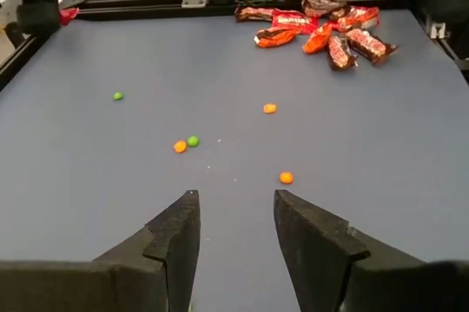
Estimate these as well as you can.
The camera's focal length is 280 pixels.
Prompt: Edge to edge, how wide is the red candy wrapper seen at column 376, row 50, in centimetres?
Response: Around 4 centimetres

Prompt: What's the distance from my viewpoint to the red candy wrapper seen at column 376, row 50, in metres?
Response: Around 0.42 metres

